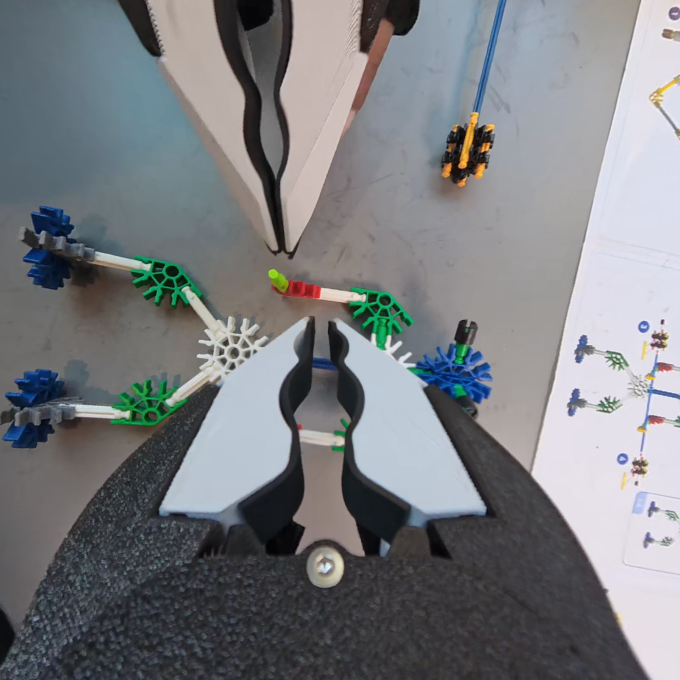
[request] Roughly how far is pixel 418,105 from pixel 447,187 in the actual scene? Roughly is fine.
[reply] About 5 centimeters, straight-line.
[request] Estimate the camera's range to pixel 220,454. Roughly is fine.
[reply] That's 7 centimeters.
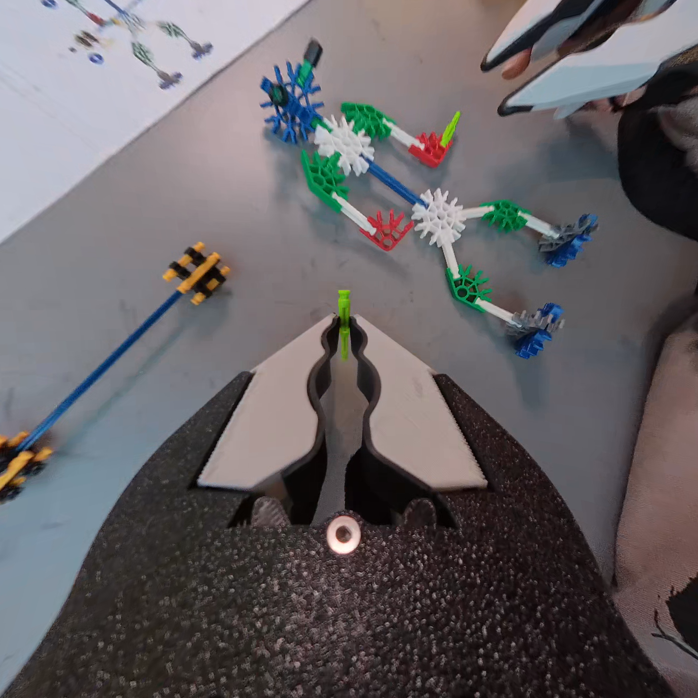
[request] Roughly how far is pixel 163,245 from pixel 248,144 in the actual scene? Roughly is fine.
[reply] About 8 centimeters, straight-line.
[request] Estimate the camera's range to pixel 224,68. Roughly is fine.
[reply] That's 19 centimeters.
